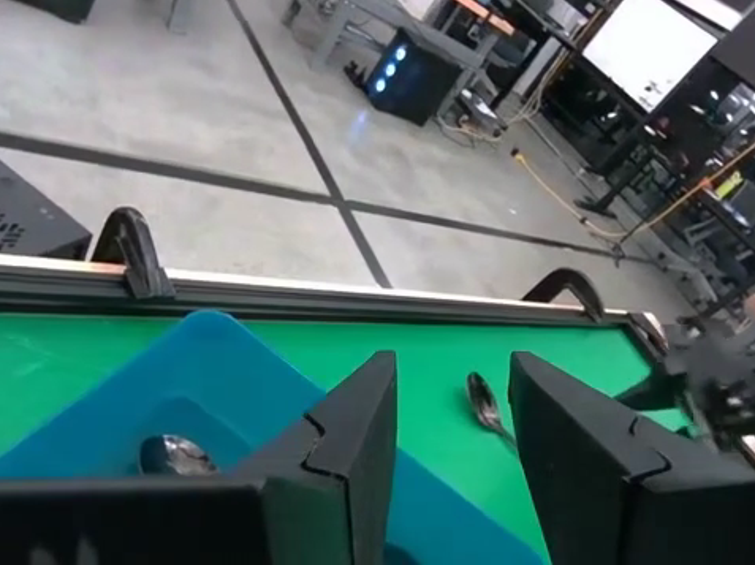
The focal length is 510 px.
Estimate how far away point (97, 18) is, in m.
2.075
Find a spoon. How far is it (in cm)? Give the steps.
Pixel: (171, 455)
Edges: (140, 455), (208, 455)
Size in pixels = 208 − 140 = 68 px
Real size ≈ 3.3 cm
Distance = focal length × real size ÷ size in pixels = 510 × 3.3 ÷ 68 = 24.8 cm
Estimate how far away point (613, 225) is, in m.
4.412
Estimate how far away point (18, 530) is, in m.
0.036
